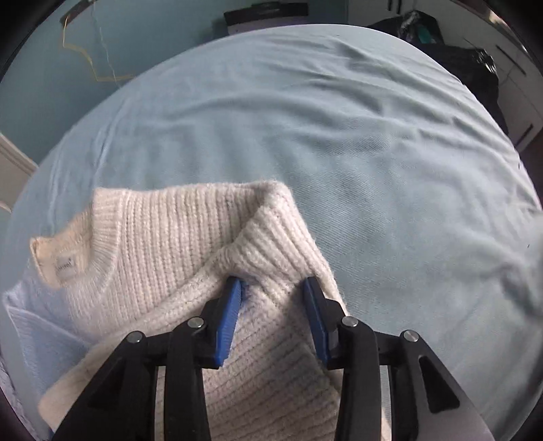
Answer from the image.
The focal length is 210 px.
dist the surface at [199, 81] to the surface at [406, 89], in centimetres?
~24.5cm
Quick one: depth of the surface at [265, 371], in centimetres?
~9.2cm
closer to camera: the surface at [178, 227] or the surface at [199, 81]?
the surface at [178, 227]
Could you check which is nearer to the camera, the surface at [380, 280] or the surface at [406, 89]?
the surface at [380, 280]
please estimate depth for the surface at [111, 337]
Give it in centimetres.
~10.9cm
Report the point-to-point distance between the surface at [111, 337] and the surface at [178, 227]. Give it in centimetres.
~10.6cm
Less than 6cm between the lens and the surface at [414, 193]? Reply YES or NO.
NO
